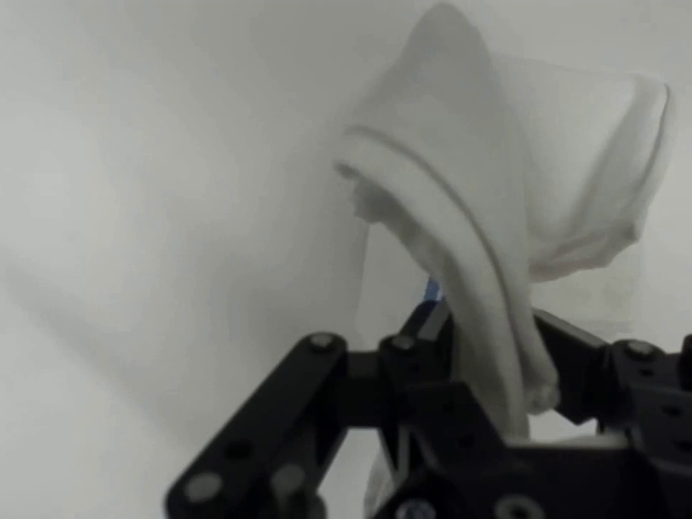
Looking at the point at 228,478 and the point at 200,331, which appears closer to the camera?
the point at 228,478

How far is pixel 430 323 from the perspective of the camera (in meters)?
0.142

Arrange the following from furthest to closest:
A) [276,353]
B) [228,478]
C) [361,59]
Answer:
[276,353] → [361,59] → [228,478]

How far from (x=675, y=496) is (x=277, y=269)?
9.24 inches

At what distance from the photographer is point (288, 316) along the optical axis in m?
0.297

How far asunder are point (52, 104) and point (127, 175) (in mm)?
46

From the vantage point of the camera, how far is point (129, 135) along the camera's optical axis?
0.880 ft

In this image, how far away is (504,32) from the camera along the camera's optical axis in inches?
10.69

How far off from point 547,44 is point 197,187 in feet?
0.650

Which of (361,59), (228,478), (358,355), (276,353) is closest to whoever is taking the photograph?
(228,478)

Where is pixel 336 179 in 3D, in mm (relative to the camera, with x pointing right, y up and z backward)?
(-5, 42, -280)

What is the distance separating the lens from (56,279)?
282 millimetres

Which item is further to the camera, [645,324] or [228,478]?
[645,324]

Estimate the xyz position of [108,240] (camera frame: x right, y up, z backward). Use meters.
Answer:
(-0.122, 0.010, -0.279)

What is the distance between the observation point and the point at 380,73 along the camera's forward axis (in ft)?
0.887

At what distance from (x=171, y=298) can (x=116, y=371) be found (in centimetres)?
5.3

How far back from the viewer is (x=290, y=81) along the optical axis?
0.879 ft

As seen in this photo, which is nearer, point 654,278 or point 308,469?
point 308,469

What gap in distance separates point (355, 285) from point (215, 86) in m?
0.126

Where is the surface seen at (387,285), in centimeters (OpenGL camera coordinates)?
(2.3, -1.5, -29.5)

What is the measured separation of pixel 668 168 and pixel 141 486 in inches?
14.12

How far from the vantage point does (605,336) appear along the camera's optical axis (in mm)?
317

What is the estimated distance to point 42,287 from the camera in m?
0.283
